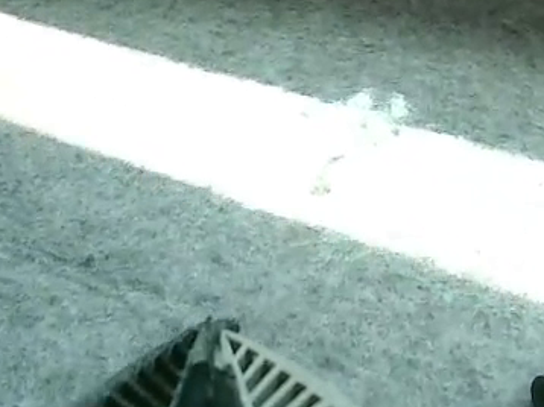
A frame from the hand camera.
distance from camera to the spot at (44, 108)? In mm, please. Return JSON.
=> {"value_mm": 301}
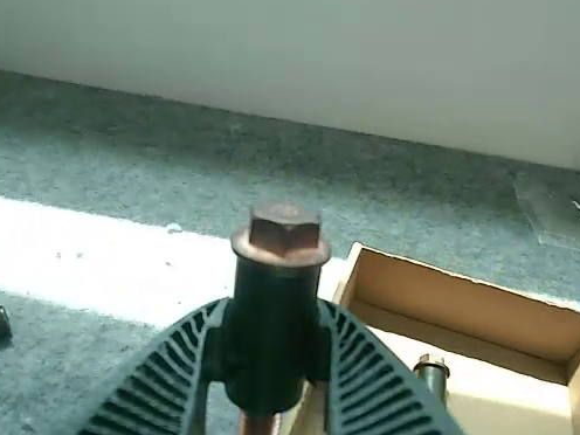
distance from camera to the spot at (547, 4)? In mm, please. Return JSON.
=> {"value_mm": 403}
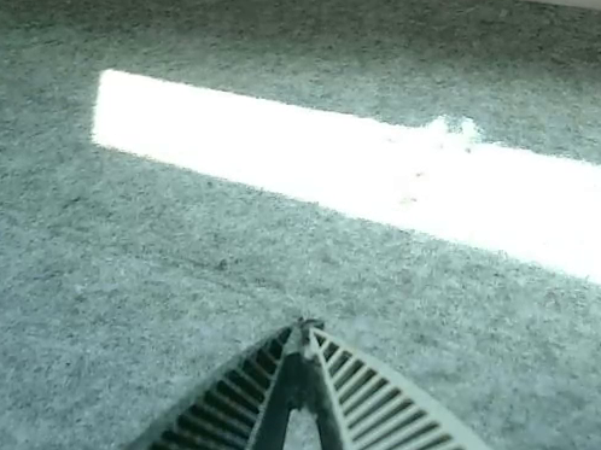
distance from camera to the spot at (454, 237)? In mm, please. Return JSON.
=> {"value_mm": 249}
